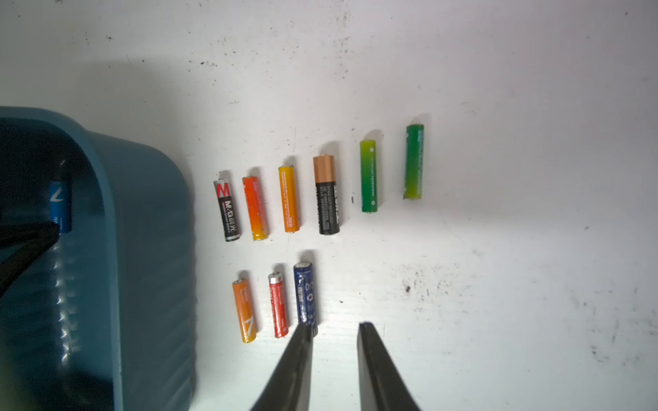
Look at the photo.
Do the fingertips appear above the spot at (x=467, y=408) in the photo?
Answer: yes
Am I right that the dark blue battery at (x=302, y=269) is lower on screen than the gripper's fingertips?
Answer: no
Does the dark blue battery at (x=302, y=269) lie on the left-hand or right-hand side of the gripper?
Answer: left
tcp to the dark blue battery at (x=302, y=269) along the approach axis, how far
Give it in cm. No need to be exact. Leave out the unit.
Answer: 6
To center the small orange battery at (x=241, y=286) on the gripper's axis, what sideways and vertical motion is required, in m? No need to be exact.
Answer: 0.06 left, 0.04 down
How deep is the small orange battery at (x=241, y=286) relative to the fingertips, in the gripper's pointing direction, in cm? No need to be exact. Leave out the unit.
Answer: 6
